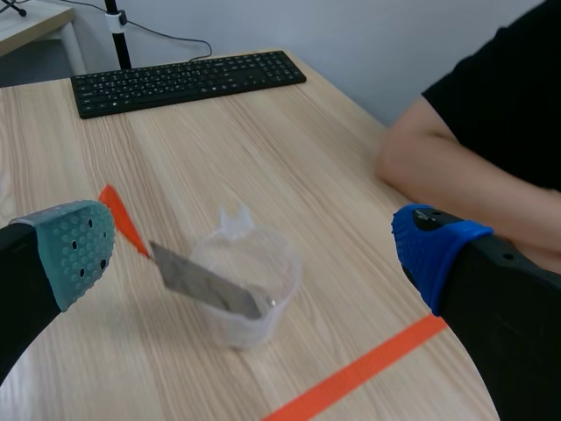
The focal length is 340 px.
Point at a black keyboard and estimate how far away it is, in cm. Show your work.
Location: (188, 79)
Edges: (74, 98), (296, 66)
Size in pixels = √((296 − 74)² + (98 − 66)²) = 224 px
Actual size ≈ 41.6 cm
Distance from the camera = focal length × actual size / size in pixels = 340 × 41.6 / 224 = 63.1 cm
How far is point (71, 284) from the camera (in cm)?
9.3
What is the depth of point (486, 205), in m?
0.414
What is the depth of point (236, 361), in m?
0.318
